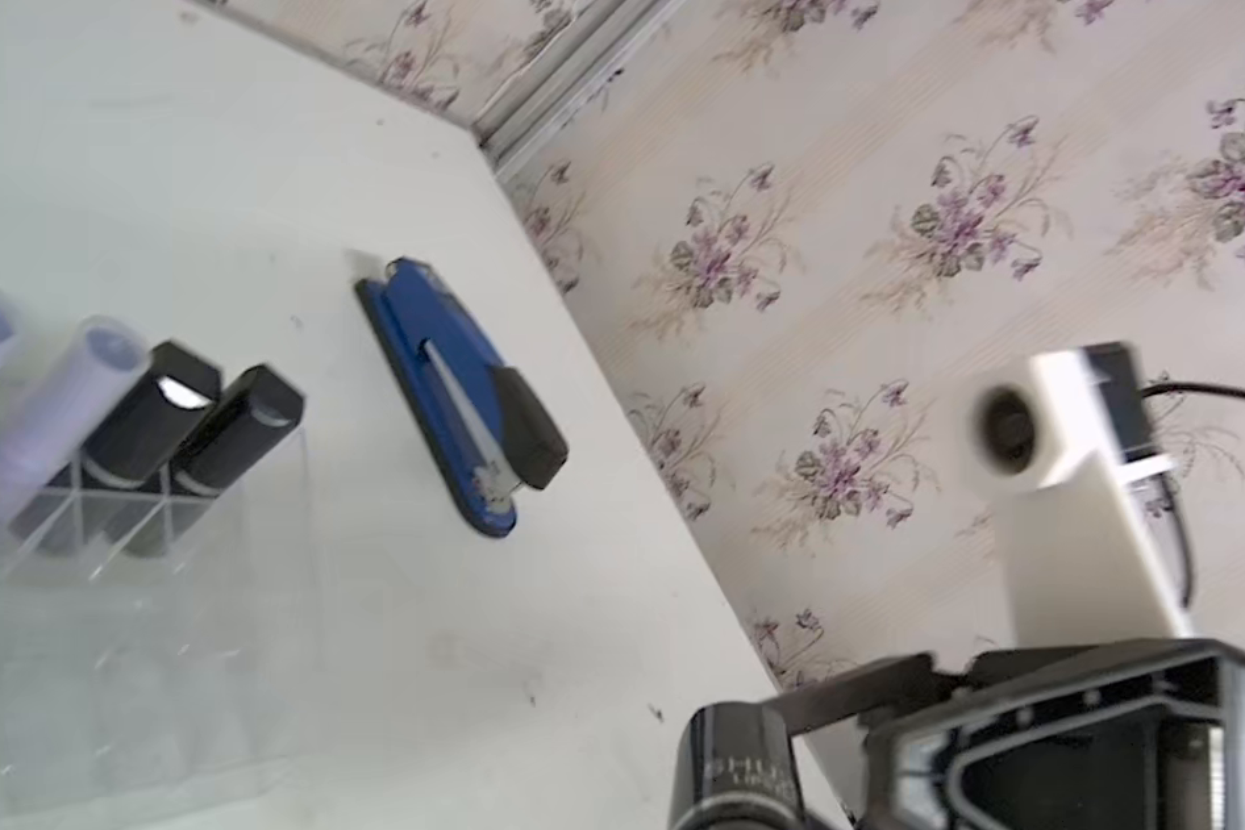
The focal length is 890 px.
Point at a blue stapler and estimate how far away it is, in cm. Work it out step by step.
Position in the image: (494, 443)
Edges: (382, 276), (518, 484)
Size in pixels = sqrt((518 - 382)^2 + (484 - 276)^2) = 249 px
True size ≈ 13.9 cm
Depth = focal length * true size / size in pixels = 890 * 13.9 / 249 = 49.7 cm
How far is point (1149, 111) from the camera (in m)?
0.67
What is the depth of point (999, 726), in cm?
16.4
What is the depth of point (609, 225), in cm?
82.4
